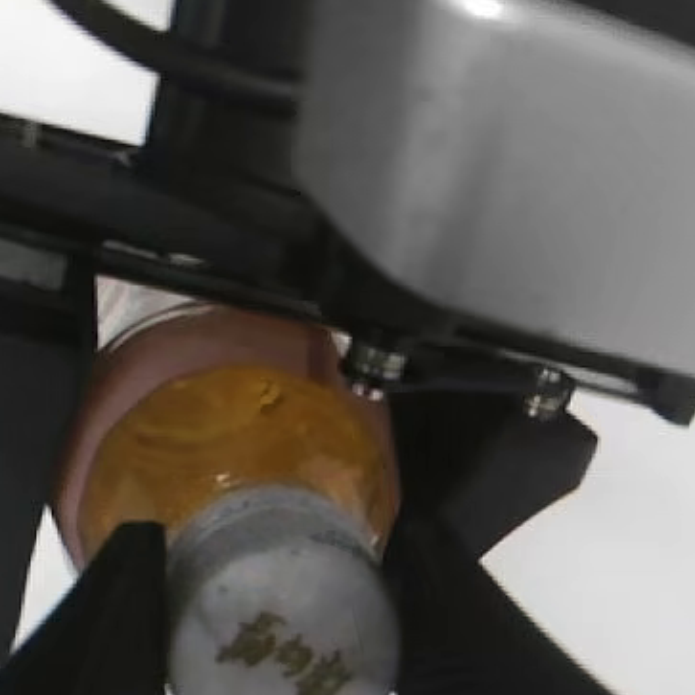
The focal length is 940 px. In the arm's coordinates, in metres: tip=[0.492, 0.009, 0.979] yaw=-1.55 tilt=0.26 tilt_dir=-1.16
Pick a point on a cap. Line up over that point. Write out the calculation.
Cap: at (282, 640)
Spot straight below the gripper: (286, 601)
Error right in the picture ≈ -0.004 m
Error up in the picture ≈ 0.003 m
Picture right, in the arm's axes = (cos(yaw), sin(yaw)) = (cos(-1.55), sin(-1.55)) = (0.021, -1.000)
Picture up, in the arm's axes = (-sin(yaw), cos(yaw)) = (1.000, 0.021)
Move = error right · picture right + error up · picture up = -0.004 · (0.021, -1.000) + 0.003 · (1.000, 0.021) = (0.003, 0.004) m
Target = tip + move = (0.492, 0.009) + (0.003, 0.004) = (0.495, 0.013) m
Distance to move = √(0.003² + 0.004²) = 0.005 m
Lined up to begin with (within 0.02 m)? 0.005 < 0.02, so yes
